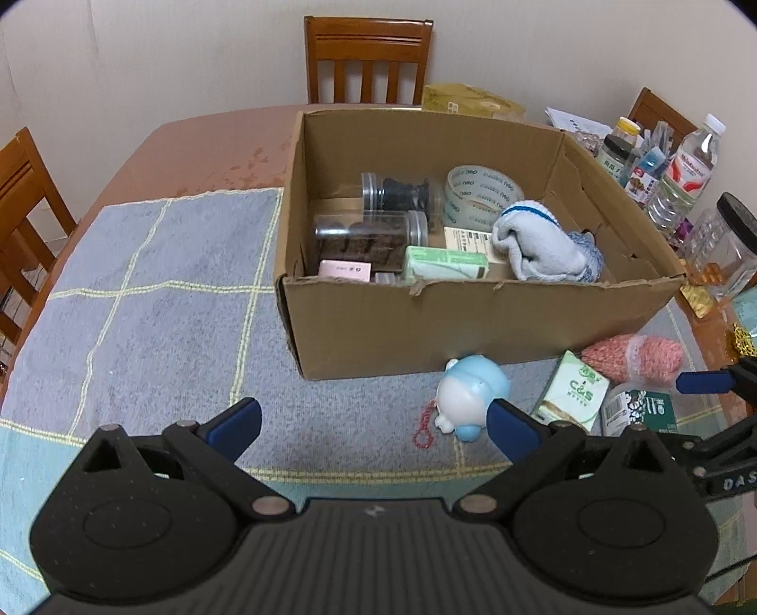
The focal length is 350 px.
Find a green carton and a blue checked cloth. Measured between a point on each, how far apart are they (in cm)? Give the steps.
Green carton: at (445, 263), depth ~ 25.4 cm
Blue checked cloth: at (152, 303), depth ~ 27.1 cm
Difference across the image ~ 25.3 cm
Depth difference = 27.1 - 25.4 = 1.7 cm
Straight-line distance = sqrt(difference across the image**2 + depth difference**2) = sqrt(25.3**2 + 1.7**2) = 25.4 cm
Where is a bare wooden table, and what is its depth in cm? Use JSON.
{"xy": [199, 147], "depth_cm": 45.3}
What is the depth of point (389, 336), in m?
0.196
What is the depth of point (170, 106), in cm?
92.8
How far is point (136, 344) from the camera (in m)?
0.247
